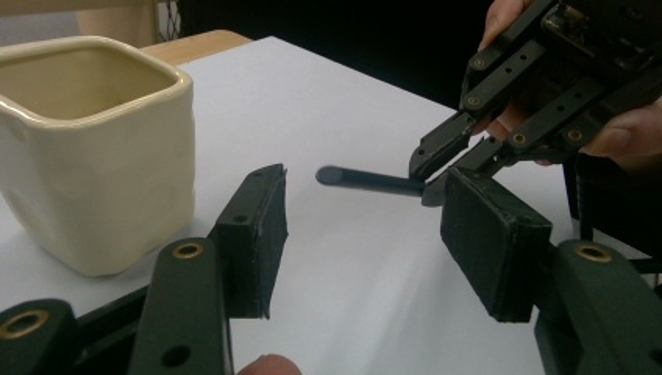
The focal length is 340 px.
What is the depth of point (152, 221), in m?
0.196
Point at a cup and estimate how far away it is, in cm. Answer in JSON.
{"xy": [97, 141], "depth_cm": 14.3}
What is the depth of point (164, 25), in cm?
166.2
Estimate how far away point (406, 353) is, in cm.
20.8
